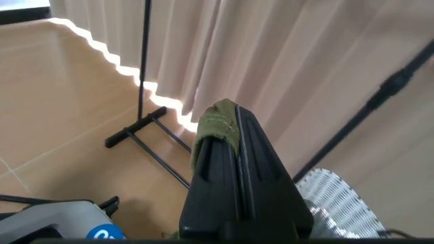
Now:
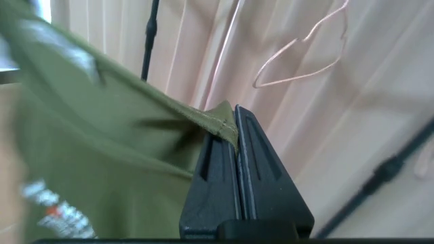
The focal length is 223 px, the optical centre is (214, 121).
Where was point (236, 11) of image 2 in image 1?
out of view
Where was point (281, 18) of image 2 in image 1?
out of view
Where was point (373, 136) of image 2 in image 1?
[382, 64]
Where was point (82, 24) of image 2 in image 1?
out of view
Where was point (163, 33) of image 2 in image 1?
out of view
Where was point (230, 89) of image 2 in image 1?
[238, 19]
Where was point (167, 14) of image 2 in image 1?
out of view
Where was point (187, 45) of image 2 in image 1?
out of view
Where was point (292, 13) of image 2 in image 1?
out of view
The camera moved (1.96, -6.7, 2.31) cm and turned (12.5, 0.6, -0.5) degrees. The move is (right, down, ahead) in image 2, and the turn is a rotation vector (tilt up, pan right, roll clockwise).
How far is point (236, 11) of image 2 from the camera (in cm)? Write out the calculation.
In image 1: out of view, so can't triangulate
Depth by eye: about 70.2 cm
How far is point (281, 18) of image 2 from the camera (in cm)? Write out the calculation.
In image 1: out of view, so can't triangulate
Depth by eye: about 66.4 cm
